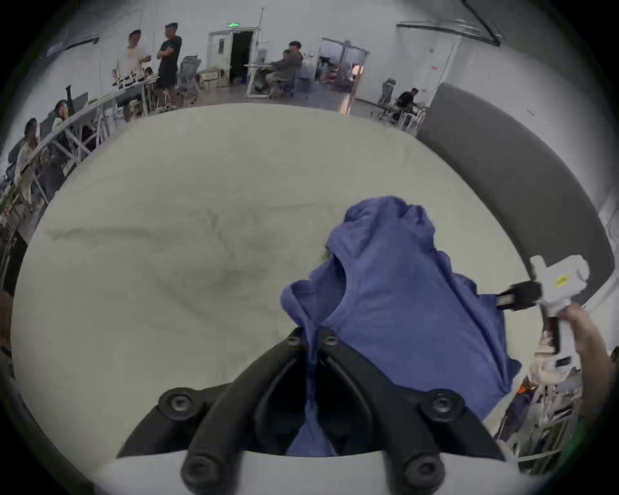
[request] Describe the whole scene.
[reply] A blue garment lies crumpled on a large pale surface, with the black jaws of a gripper at its near edge and a second, white and black gripper held by a hand at its right side. Behind the surface is a big white-walled room where several people stand or sit near desks. A long grey panel stands along the right side.
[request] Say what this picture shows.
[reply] A wide-angle view from a gripper shows its black jaws at a blue piece of clothing on a pale surface, while a hand-held gripper reaches the clothing from the right.
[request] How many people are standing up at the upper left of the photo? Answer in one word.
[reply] Two
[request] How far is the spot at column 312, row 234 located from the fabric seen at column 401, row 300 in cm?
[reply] About 16.8 cm
